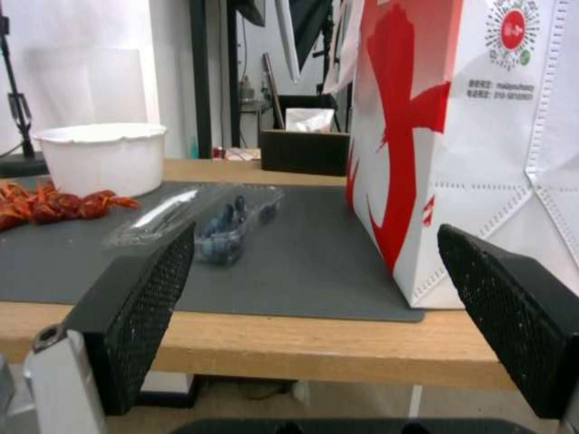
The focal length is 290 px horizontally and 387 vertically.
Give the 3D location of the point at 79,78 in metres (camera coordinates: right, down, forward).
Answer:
(-0.609, -0.311, 0.829)

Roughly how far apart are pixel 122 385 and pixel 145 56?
0.91m

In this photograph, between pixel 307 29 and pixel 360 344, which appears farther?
pixel 307 29

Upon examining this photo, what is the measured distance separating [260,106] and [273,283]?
173.5 centimetres

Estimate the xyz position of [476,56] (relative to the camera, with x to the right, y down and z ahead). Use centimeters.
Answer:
(14.6, -9.8, 22.6)

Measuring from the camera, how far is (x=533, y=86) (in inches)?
9.22

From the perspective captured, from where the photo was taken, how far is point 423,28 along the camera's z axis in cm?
25.0

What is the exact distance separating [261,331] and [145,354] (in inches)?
7.49

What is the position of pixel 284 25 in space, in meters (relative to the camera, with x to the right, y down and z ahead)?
(-0.024, -0.619, 1.217)

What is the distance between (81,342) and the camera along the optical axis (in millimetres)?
64

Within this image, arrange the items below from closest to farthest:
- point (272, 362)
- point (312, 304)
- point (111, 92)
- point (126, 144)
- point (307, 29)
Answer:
point (272, 362) → point (312, 304) → point (126, 144) → point (111, 92) → point (307, 29)

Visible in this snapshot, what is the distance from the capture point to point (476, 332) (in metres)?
0.26

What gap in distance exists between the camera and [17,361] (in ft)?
0.84

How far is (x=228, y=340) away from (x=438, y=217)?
0.20 meters

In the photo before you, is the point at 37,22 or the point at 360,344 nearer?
the point at 360,344

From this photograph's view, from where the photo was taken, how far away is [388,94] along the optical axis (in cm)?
30.8

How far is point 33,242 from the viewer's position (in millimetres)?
398

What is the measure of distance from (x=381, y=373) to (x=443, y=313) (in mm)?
89

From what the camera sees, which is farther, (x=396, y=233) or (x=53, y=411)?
(x=396, y=233)

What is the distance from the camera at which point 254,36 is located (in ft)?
8.92

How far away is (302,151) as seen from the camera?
734 millimetres

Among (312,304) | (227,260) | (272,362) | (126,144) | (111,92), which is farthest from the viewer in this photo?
(111,92)

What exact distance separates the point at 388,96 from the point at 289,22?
105.6cm
